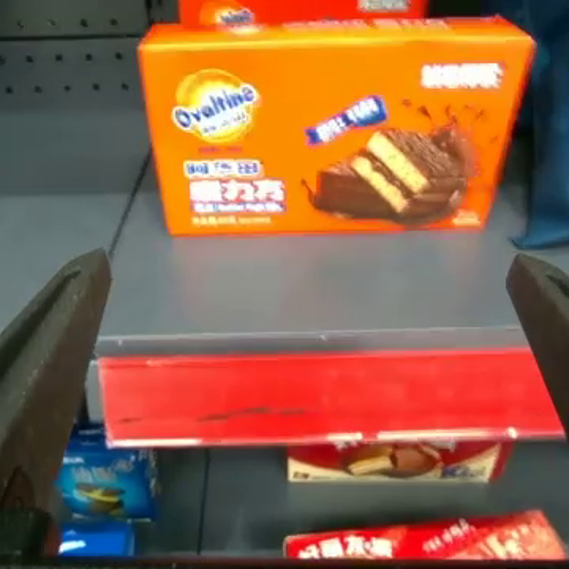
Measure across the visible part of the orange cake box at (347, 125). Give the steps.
True size ≈ 17.7 cm
Edges: (150, 130), (512, 122)
Size in the image = √((512 − 150)² + (130 − 122)²) = 362 px
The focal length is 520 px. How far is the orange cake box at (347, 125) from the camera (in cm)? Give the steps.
Distance = focal length × true size / size in the image = 520 × 17.7 / 362 = 25.4 cm
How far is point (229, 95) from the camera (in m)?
0.246
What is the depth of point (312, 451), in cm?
59.4
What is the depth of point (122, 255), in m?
0.275
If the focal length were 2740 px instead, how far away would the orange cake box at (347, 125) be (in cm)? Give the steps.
Distance = focal length × true size / size in the image = 2740 × 17.7 / 362 = 134.0 cm
